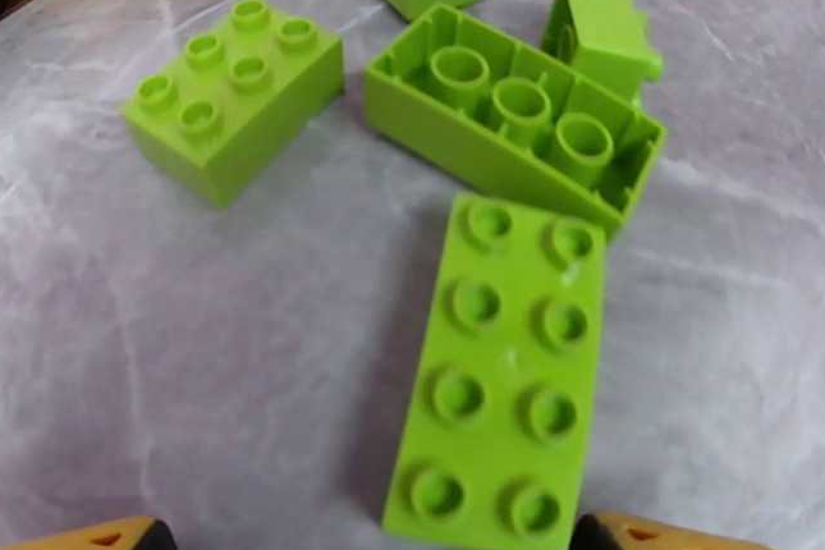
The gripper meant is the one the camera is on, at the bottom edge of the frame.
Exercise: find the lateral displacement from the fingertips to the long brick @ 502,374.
Around 19 millimeters right.
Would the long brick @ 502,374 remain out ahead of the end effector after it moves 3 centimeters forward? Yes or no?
no
